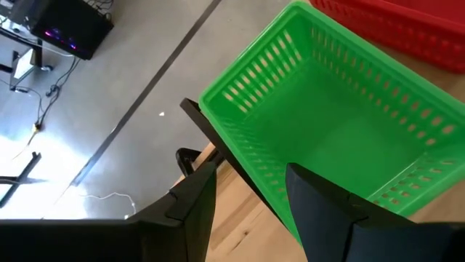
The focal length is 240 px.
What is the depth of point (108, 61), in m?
2.23
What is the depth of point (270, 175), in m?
0.18
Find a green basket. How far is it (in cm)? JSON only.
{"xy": [341, 138], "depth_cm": 19.4}
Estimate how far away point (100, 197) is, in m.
1.84
